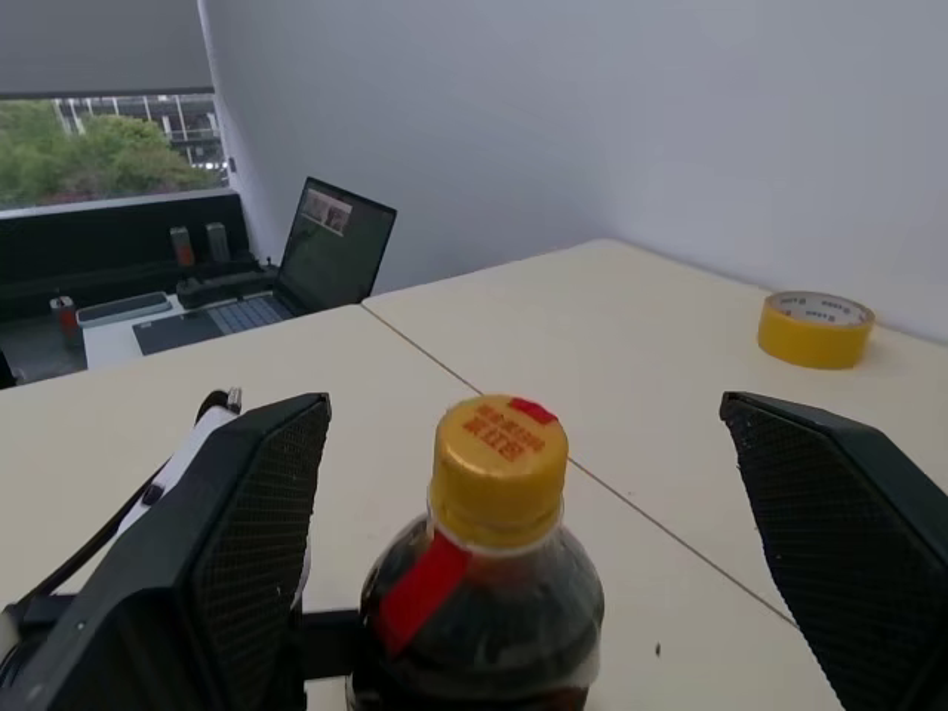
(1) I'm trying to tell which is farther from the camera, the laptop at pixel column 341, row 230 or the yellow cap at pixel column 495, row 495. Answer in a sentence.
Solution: Of the laptop at pixel column 341, row 230 and the yellow cap at pixel column 495, row 495, the more remote from the camera is the laptop.
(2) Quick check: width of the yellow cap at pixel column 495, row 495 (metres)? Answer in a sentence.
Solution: The physical width of the yellow cap at pixel column 495, row 495 comes out to 0.022 m.
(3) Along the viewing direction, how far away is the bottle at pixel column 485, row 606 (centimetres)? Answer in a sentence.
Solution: The camera is separated from the bottle at pixel column 485, row 606 by 11.3 cm.
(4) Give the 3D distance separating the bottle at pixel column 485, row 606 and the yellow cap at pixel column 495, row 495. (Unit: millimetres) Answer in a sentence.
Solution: The real-world distance between the bottle at pixel column 485, row 606 and the yellow cap at pixel column 495, row 495 is approximately 30 mm.
